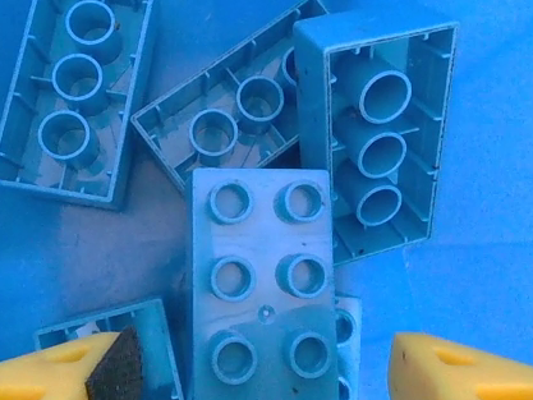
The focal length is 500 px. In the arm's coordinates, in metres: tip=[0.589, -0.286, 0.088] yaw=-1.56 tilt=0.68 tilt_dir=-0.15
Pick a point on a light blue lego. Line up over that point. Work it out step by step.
Light blue lego: at (64, 145)
Spot straight below the gripper: (256, 355)
Gap right in the picture ≈ -0.051 m
Gap up in the picture ≈ 0.054 m
Picture right, in the arm's axes = (cos(yaw), sin(yaw)) = (cos(-1.56), sin(-1.56)) = (0.011, -1.000)
Picture up, in the arm's axes = (-sin(yaw), cos(yaw)) = (1.000, 0.011)
Move = gap right × picture right + gap up × picture up = -0.051 × (0.011, -1.000) + 0.054 × (1.000, 0.011) = (0.053, 0.052) m
New position = tip + move = (0.589, -0.286) + (0.053, 0.052) = (0.642, -0.234) m
Distance to move = √(0.053² + 0.052²) = 0.074 m
Lined up before moving (within 0.02 m)? 0.074 ≥ 0.02, so no
